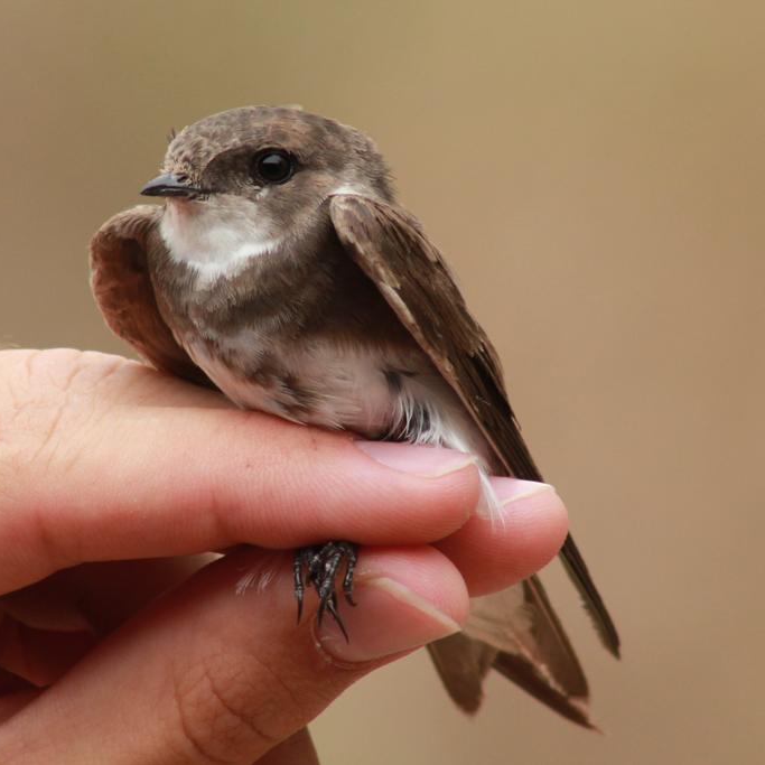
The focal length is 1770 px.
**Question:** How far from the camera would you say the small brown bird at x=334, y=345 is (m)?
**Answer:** 0.25

